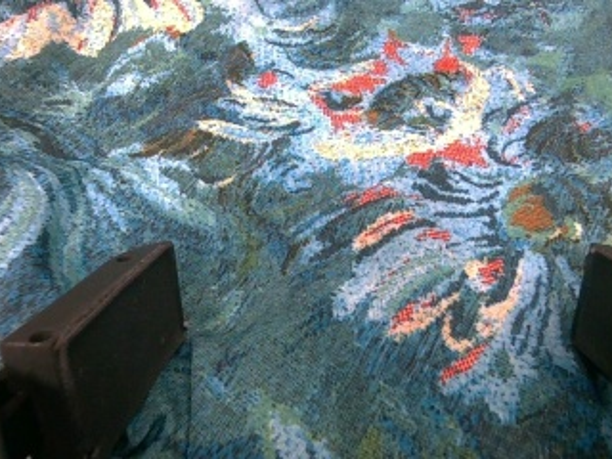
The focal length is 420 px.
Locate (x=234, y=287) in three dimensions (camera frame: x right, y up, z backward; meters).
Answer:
(-0.017, -0.014, -0.105)

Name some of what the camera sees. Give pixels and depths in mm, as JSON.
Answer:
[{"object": "printed cloth", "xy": [393, 144], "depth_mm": 122}]

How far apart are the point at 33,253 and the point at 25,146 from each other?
0.03 metres

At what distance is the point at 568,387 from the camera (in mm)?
79

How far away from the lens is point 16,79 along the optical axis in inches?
5.08

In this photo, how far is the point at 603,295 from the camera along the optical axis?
71 millimetres

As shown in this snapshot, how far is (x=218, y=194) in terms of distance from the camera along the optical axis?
116mm

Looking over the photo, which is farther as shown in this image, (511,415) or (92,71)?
(92,71)

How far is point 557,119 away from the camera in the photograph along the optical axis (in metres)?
0.12

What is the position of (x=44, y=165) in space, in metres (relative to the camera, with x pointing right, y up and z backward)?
(-0.064, 0.016, -0.106)

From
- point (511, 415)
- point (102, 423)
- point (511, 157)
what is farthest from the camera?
point (511, 157)

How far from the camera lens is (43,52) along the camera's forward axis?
0.14m

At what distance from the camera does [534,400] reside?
0.286 ft

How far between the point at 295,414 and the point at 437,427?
0.03m

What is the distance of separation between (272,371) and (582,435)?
2.62 inches

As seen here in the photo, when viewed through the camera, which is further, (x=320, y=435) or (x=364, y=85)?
(x=364, y=85)

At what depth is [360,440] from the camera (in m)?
0.09

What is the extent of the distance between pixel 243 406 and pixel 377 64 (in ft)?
0.37
